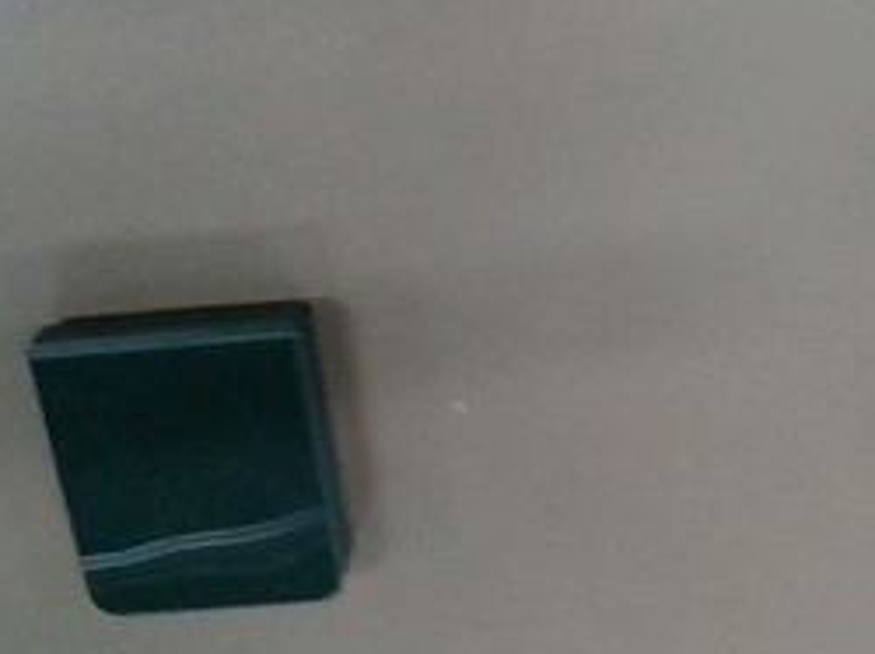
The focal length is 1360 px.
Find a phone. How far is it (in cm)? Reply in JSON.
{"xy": [194, 456], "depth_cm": 35.2}
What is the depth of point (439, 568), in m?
0.38
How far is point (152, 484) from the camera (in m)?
0.35
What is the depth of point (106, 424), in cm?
34.8
